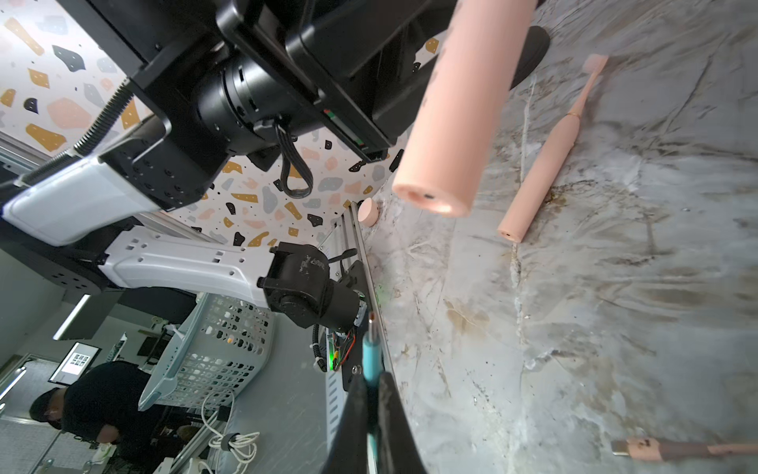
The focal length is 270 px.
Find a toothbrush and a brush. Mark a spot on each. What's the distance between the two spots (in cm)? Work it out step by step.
Toothbrush: at (535, 186), depth ≈ 26.0 cm
Brush: at (640, 448), depth ≈ 15.0 cm
Gap across the image ≈ 15.7 cm
Depth gap = 26.0 - 15.0 = 11.0 cm
Straight-line distance = √(gap across the image² + depth gap²) = √(15.7² + 11.0²) = 19.2 cm
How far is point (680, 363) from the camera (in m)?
0.154
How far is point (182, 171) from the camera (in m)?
0.187
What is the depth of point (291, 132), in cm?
15.9
